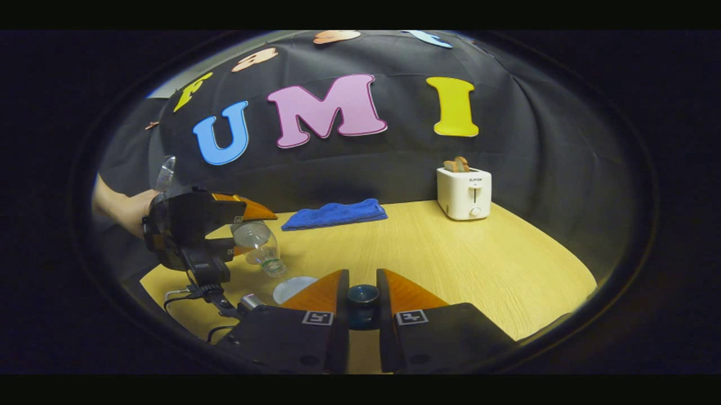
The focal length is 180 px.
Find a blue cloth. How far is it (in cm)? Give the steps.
Location: (334, 214)
Endpoints: (288, 220), (382, 208)
Size in pixels = √((382 - 288)² + (220 - 208)²) = 95 px
Real size ≈ 34.8 cm
Depth = focal length · real size / size in pixels = 180 · 34.8 / 95 = 65.9 cm
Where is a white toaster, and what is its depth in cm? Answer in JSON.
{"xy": [464, 187], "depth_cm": 41.6}
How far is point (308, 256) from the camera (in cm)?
42.4
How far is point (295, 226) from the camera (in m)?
0.586
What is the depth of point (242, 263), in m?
0.397
